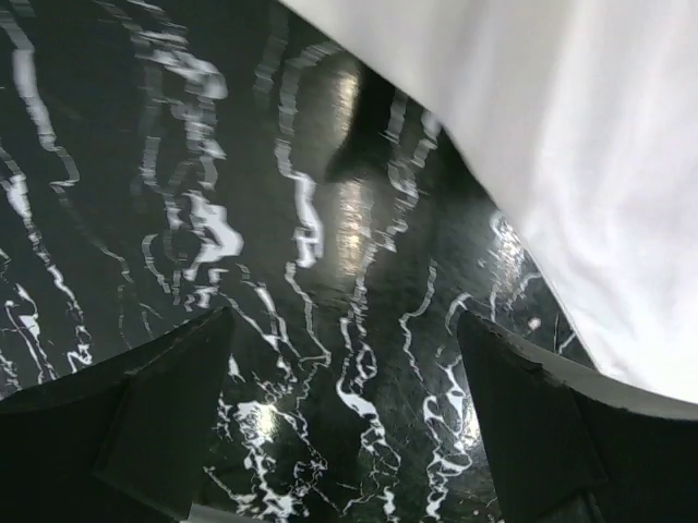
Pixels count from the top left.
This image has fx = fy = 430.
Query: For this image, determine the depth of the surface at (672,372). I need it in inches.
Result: 8.1 in.
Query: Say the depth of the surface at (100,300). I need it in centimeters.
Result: 27.7 cm.
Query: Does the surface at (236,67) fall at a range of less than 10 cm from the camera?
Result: No.
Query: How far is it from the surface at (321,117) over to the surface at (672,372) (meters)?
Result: 0.208 m.
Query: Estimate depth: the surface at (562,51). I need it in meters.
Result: 0.155 m.
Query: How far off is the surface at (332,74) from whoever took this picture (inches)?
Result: 6.9 in.
